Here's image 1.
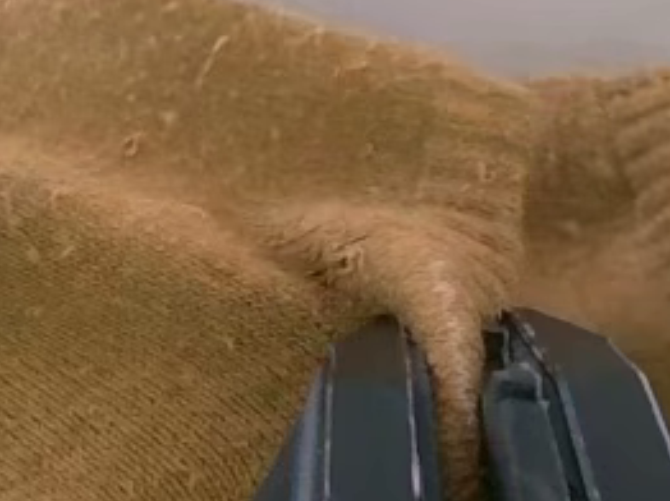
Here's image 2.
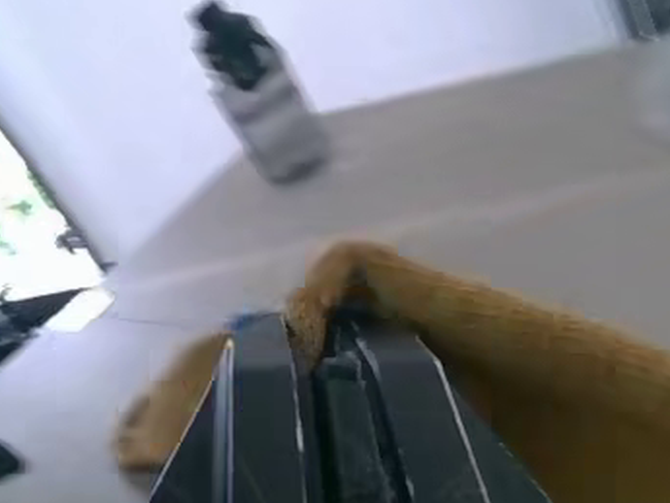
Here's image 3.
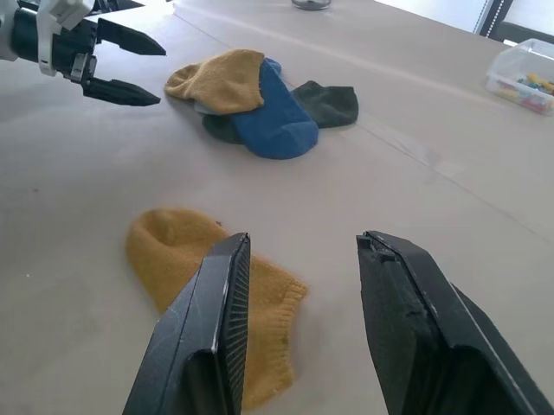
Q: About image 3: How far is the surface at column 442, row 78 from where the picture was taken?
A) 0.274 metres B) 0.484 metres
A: B)
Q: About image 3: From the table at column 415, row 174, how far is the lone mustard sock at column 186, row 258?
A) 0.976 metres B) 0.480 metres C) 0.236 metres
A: C)
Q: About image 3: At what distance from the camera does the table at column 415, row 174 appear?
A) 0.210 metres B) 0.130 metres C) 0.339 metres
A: C)
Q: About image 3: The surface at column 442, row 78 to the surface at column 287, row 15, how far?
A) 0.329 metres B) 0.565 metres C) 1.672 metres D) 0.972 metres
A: A)
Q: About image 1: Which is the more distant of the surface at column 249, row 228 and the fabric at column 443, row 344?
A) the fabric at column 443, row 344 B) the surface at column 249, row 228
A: B)
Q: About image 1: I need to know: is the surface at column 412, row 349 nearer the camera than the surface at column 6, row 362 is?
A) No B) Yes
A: B)
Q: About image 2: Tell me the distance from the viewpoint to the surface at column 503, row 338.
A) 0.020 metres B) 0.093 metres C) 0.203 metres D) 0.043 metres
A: B)
